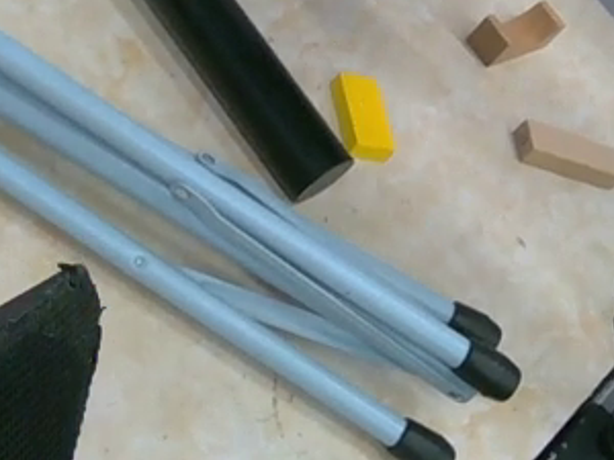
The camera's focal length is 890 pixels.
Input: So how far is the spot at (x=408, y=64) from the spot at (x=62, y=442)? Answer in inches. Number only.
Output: 17.3
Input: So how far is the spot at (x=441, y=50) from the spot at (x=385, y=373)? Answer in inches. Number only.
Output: 9.6
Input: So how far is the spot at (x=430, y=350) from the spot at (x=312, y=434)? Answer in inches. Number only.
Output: 2.5
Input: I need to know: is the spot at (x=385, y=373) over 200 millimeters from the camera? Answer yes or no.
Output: Yes
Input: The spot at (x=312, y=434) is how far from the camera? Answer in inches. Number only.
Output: 14.9
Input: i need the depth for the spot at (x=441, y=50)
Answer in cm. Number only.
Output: 56.4
